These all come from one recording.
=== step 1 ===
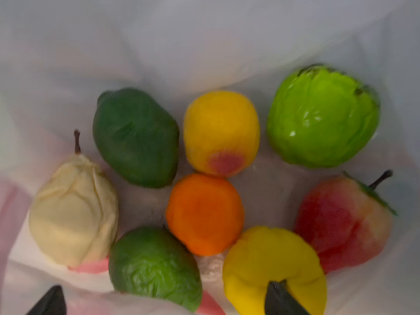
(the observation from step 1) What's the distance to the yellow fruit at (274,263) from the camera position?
19.1 centimetres

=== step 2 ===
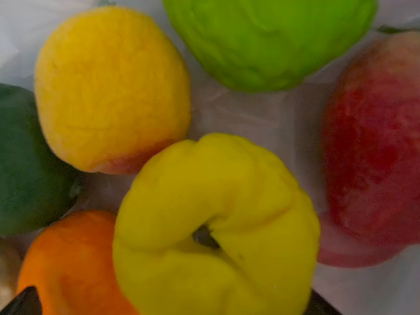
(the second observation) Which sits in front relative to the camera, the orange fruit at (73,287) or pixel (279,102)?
The orange fruit at (73,287)

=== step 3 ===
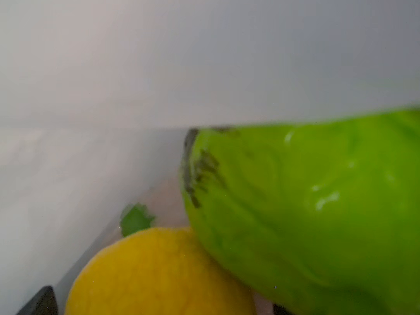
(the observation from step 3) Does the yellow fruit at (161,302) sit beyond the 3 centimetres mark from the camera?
Yep

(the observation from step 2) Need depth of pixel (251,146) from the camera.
7.9 centimetres

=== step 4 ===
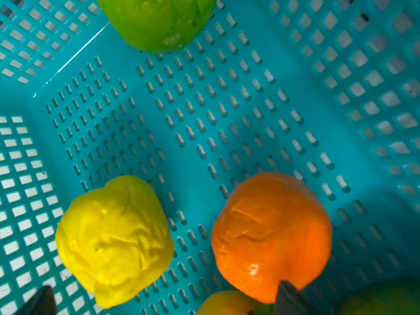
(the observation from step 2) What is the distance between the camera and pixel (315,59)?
8.5 centimetres

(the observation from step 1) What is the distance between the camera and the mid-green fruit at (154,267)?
19.1 centimetres

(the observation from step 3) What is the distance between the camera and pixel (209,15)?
13.7 centimetres

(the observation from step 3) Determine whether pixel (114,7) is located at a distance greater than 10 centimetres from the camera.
Yep

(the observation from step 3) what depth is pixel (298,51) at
12.4 centimetres

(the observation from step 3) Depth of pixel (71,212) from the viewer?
14.0 centimetres

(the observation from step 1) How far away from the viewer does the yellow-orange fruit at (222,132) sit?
19.9 centimetres

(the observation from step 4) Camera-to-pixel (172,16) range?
13.5 centimetres

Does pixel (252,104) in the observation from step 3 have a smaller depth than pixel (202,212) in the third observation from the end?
Nope

